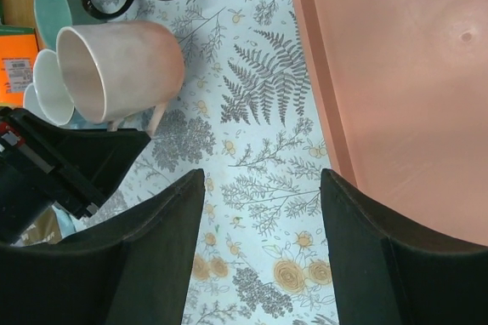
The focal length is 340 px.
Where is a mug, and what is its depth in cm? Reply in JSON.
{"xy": [122, 68], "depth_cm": 28.0}
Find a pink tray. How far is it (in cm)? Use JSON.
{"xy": [416, 15], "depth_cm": 24.7}
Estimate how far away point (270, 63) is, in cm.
33.7
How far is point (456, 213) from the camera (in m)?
0.260
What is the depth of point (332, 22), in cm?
28.1
